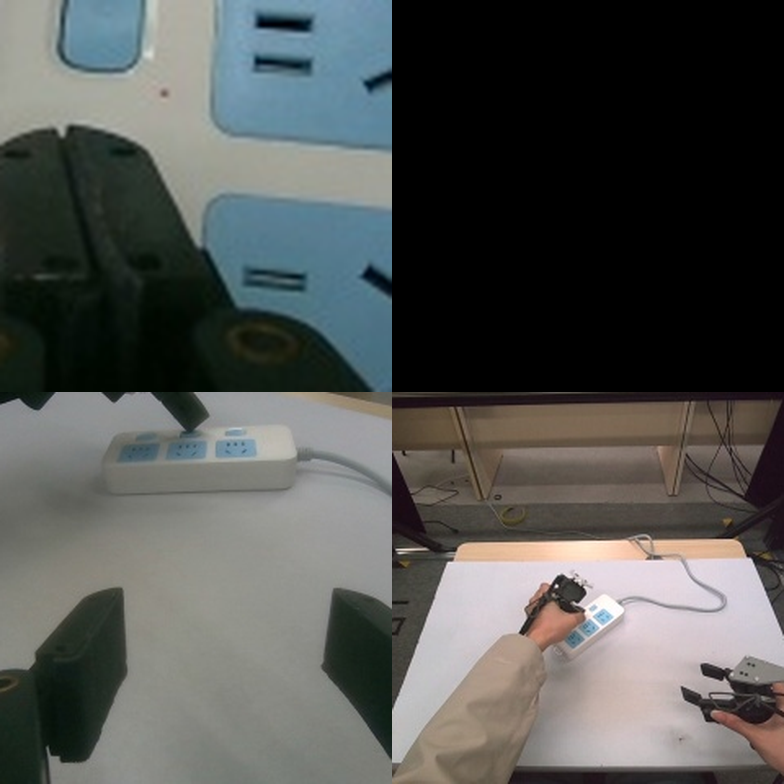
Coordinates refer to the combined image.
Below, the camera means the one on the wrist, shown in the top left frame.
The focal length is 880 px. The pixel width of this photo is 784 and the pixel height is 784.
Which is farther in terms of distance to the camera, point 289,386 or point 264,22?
point 264,22

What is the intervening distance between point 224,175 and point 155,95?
15mm

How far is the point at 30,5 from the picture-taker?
0.127m

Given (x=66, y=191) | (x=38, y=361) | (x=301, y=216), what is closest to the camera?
(x=38, y=361)

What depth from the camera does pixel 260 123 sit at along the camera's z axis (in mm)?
124

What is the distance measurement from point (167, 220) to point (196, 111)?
0.132 feet

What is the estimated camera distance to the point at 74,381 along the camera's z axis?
77 mm

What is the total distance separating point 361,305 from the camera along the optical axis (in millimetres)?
120

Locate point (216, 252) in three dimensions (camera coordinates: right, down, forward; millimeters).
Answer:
(2, 7, 119)

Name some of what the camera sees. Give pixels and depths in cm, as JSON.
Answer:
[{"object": "blue button", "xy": [99, 17], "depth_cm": 12.6}]

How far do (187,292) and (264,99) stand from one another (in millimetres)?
52

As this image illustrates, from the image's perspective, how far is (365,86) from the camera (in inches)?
5.00

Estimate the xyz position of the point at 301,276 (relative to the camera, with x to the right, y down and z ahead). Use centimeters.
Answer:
(1.3, 1.0, 12.0)

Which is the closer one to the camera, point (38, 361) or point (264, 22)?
point (38, 361)

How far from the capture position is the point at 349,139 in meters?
0.125

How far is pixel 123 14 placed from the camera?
0.127 meters

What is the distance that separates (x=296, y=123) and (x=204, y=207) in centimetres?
1.7

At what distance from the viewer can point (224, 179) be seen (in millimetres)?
122
